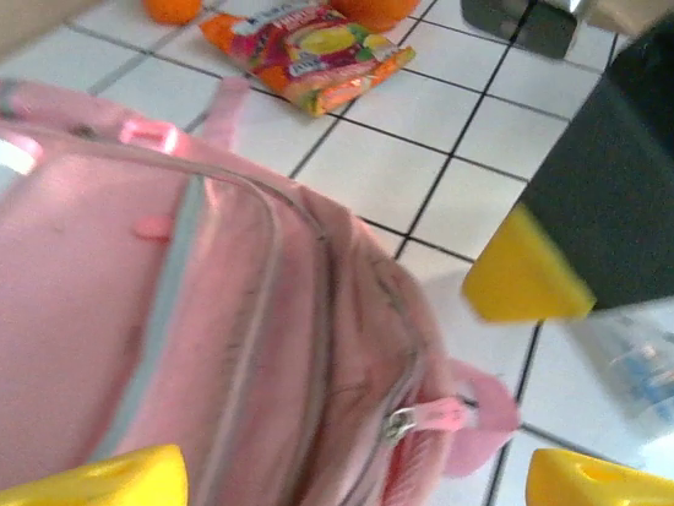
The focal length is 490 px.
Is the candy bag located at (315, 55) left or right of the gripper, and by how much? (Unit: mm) 32 millimeters left
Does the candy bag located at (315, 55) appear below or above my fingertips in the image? above
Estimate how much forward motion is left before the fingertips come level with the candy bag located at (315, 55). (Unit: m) 0.39 meters
